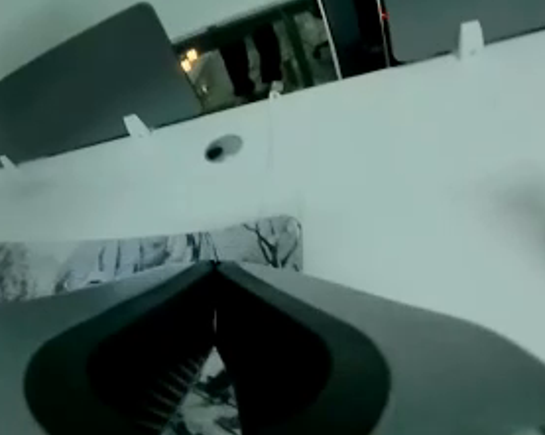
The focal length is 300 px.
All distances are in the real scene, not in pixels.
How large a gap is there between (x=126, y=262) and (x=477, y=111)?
0.479 meters

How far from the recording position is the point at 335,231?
0.311 meters

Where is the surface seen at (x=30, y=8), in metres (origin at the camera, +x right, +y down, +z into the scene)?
(-0.609, -0.485, 0.464)

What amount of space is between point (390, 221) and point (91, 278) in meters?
0.362

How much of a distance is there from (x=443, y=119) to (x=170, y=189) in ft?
1.274

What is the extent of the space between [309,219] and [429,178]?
134 millimetres

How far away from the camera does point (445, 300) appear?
241 mm

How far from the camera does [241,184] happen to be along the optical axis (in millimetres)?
394

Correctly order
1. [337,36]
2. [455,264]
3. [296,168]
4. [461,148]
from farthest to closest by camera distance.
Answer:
1. [337,36]
2. [296,168]
3. [461,148]
4. [455,264]

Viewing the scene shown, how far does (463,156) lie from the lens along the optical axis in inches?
12.07

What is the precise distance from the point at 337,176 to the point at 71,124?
583 mm

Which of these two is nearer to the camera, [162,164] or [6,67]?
[162,164]

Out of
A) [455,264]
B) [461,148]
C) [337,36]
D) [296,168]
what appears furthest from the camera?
[337,36]

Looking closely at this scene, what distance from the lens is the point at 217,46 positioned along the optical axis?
563 millimetres

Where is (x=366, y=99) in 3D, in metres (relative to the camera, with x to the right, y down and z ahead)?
(0.146, -0.167, 0.416)

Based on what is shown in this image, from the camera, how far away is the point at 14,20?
19.00 inches

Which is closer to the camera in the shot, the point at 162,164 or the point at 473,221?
the point at 473,221

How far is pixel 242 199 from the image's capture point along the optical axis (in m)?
0.376

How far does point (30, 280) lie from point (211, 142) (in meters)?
0.365

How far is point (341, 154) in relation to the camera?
0.371 metres

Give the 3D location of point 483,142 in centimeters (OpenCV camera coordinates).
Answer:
(24.1, -6.8, 30.6)

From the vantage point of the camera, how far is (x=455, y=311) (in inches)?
9.16

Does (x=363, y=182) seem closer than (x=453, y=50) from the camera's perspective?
Yes
